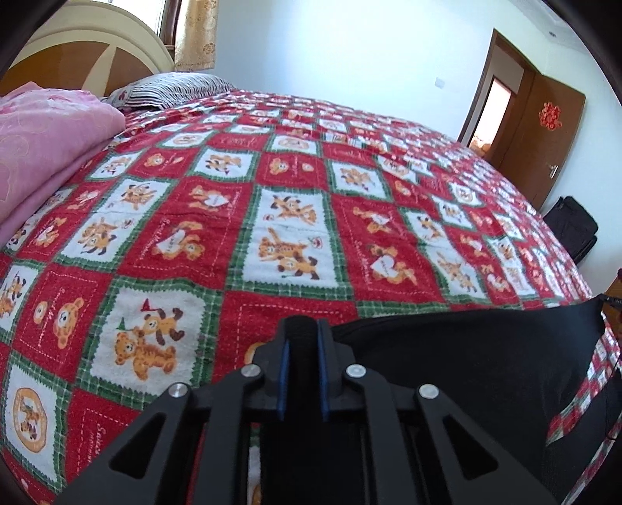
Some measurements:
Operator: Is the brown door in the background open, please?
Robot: Yes, the brown door is standing open.
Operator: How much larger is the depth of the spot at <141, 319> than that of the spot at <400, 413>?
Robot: 6.9 cm
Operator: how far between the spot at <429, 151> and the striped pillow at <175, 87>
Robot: 92.5 cm
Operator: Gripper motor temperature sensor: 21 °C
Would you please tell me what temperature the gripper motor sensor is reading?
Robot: The gripper motor temperature sensor is reading 21 °C.
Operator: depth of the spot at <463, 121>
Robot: 168.0 cm
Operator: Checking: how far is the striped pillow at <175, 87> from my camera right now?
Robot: 58.8 cm
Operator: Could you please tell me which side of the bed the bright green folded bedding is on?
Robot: It's on the left, but it's pink, not green.
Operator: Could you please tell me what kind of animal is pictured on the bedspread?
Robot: The bedspread is patterned with teddy bears.
